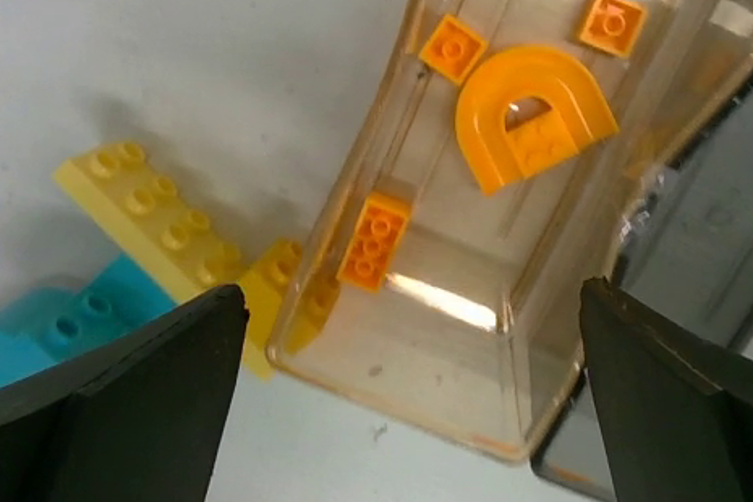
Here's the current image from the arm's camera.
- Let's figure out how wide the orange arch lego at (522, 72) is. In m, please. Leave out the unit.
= 0.046
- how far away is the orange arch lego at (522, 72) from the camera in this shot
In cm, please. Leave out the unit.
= 19.9
